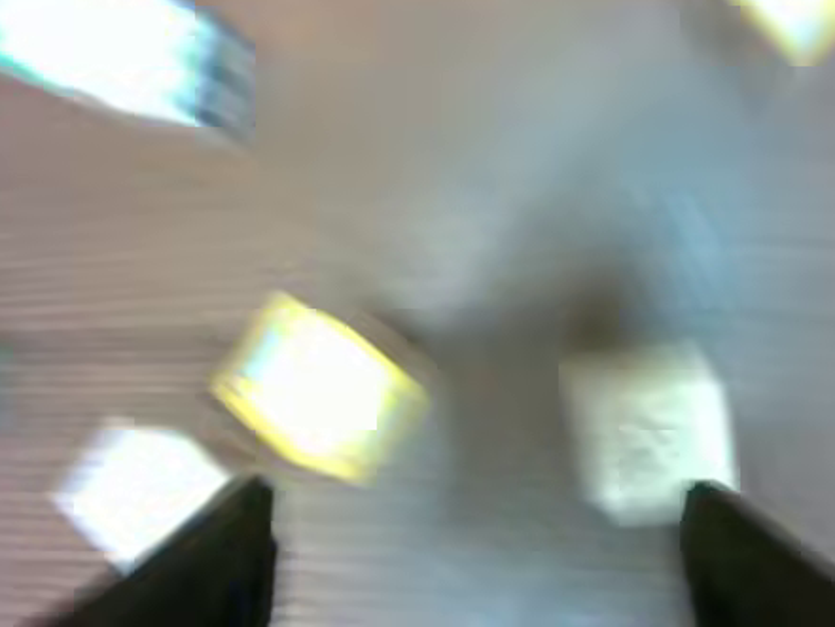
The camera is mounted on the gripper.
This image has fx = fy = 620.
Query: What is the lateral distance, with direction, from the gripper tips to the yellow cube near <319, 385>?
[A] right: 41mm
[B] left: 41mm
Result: [B] left: 41mm
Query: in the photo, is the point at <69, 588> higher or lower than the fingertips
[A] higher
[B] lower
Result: [B] lower
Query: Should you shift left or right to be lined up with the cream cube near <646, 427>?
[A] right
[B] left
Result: [A] right
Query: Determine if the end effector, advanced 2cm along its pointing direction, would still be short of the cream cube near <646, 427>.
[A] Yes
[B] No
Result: [A] Yes
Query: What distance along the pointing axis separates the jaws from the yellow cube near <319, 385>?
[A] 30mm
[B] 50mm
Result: [B] 50mm
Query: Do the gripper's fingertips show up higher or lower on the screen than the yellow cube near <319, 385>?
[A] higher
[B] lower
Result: [B] lower
